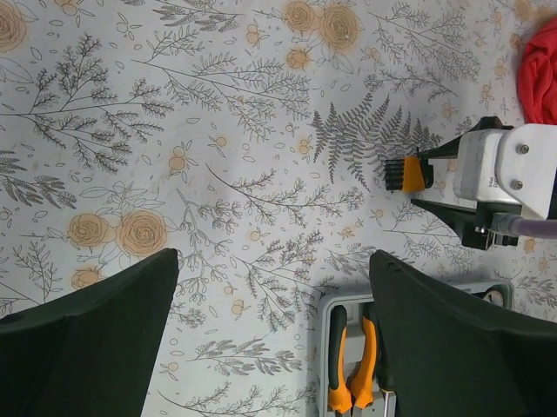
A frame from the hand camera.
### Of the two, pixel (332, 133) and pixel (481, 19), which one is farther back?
pixel (481, 19)

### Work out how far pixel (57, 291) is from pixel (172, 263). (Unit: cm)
18.1

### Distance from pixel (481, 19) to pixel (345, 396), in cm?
43.5

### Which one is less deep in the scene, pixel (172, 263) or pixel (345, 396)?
pixel (172, 263)

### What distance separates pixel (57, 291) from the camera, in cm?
26.3

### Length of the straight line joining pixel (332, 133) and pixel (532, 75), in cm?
26.3

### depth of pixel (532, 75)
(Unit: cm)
38.8

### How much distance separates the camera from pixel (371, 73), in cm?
33.9

